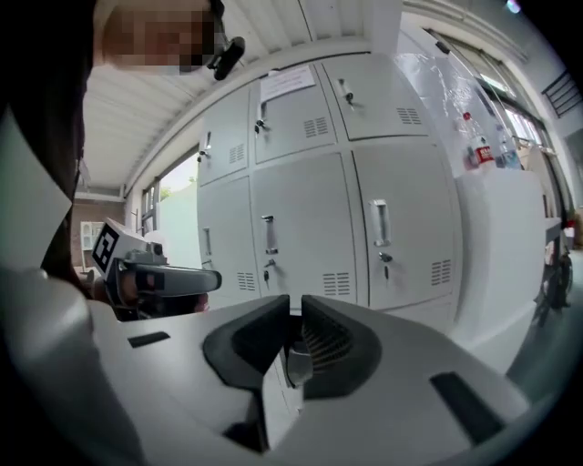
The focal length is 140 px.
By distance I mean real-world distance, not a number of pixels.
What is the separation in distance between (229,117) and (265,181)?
401 mm

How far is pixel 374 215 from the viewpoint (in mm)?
303

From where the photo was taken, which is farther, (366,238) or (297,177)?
(297,177)

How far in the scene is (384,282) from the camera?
0.981 ft

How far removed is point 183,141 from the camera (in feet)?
5.172

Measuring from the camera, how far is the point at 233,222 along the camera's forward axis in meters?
0.452

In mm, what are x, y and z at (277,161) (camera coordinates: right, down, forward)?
(-51, -211, 396)

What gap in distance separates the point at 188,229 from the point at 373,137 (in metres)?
2.377

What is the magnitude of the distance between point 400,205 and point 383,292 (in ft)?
0.737

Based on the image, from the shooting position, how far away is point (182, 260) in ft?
6.150

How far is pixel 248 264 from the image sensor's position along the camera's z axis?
0.434 m

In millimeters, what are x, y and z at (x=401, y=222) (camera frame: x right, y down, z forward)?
(262, -18, 288)

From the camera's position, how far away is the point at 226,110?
0.482 meters

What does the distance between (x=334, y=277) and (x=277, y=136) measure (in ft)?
1.520

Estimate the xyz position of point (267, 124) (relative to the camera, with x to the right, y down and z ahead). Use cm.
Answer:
(-9.3, -37.2, 41.0)

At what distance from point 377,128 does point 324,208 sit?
11.06 inches

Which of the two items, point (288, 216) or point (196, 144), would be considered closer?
point (288, 216)

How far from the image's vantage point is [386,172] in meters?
0.297

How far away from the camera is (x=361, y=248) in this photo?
326mm

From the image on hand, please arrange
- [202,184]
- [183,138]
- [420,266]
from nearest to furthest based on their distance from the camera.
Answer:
[420,266], [202,184], [183,138]

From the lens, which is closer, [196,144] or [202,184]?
[202,184]

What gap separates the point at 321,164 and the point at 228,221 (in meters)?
0.358

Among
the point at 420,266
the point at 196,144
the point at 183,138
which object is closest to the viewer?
the point at 420,266
